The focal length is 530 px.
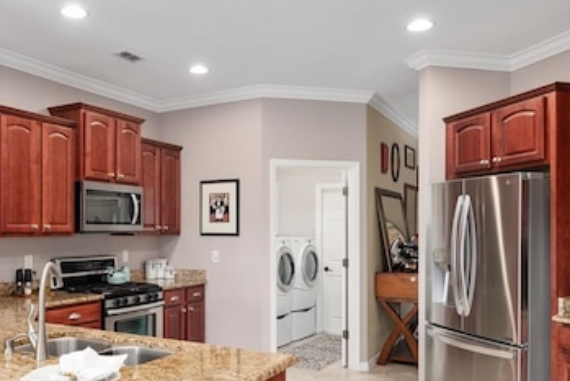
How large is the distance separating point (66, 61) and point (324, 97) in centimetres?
246

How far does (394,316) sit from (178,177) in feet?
8.65

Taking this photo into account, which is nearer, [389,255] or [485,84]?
[485,84]

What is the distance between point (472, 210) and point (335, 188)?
3.64 metres

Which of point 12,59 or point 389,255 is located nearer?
point 12,59

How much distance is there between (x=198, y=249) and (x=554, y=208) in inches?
126

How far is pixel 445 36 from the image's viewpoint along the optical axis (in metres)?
4.04

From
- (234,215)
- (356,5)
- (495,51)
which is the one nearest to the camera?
(356,5)

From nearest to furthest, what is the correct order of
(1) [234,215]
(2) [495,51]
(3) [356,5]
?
(3) [356,5], (2) [495,51], (1) [234,215]

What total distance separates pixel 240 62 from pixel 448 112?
66.0 inches

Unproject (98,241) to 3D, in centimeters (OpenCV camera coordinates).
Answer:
(-175, 47, 479)

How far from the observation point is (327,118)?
5481 millimetres

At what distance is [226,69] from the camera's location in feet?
15.3

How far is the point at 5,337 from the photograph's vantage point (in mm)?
2211

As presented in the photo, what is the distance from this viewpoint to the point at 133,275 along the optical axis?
5123 mm

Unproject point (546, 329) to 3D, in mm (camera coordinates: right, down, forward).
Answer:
(1575, 864, 3486)

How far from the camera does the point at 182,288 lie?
16.2ft

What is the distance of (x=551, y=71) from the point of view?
4274 mm

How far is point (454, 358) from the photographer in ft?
12.6

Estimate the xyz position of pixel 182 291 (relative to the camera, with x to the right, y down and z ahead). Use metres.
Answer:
(-0.99, 0.97, 4.93)

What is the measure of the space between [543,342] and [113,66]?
371 cm

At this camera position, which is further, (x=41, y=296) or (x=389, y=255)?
(x=389, y=255)

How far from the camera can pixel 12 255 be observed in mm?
3904
